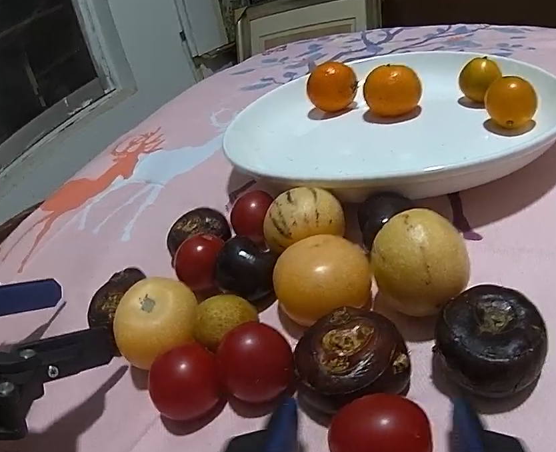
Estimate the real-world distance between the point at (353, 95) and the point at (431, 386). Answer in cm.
~27.5 cm
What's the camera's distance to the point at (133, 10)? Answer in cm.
~136.2 cm
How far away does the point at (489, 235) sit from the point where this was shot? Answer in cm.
~18.5 cm
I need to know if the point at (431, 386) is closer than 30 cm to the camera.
Yes
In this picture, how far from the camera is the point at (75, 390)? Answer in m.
~0.189 m
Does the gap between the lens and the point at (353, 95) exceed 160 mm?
Yes
